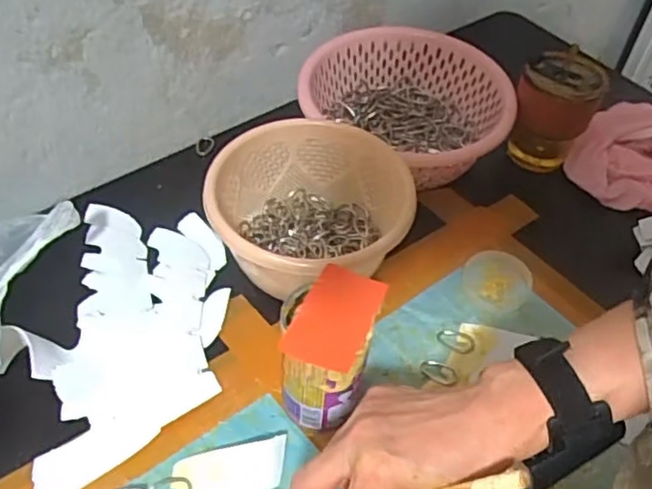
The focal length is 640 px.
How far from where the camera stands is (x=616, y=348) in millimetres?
345

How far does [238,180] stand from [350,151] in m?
0.109

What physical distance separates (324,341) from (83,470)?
213 mm

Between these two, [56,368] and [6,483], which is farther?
[56,368]

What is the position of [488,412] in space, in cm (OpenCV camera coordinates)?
(9.1, 9.4, 35.3)

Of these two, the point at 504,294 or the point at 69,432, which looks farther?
the point at 504,294

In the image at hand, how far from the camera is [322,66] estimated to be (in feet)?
2.327

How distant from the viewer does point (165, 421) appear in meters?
0.511

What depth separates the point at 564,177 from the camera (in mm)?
709

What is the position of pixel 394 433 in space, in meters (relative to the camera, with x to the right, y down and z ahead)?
(0.038, 0.105, 0.352)

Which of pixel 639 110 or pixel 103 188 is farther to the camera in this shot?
pixel 639 110

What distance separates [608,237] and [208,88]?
44.4 centimetres

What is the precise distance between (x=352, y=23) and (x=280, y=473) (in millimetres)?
509

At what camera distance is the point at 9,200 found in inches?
24.08

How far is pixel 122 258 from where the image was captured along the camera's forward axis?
60.4 centimetres

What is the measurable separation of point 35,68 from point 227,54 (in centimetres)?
19.3

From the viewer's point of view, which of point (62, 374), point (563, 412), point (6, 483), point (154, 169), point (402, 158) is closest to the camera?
point (563, 412)

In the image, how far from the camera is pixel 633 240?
0.640 m

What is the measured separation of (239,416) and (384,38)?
451 millimetres

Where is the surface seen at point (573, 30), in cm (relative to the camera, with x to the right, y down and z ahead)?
(42.1, -36.4, 109.0)

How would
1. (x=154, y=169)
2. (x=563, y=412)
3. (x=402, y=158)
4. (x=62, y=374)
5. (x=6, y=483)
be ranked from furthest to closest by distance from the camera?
(x=154, y=169), (x=402, y=158), (x=62, y=374), (x=6, y=483), (x=563, y=412)

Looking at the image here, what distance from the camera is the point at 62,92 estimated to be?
0.585m

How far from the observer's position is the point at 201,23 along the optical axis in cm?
63.2
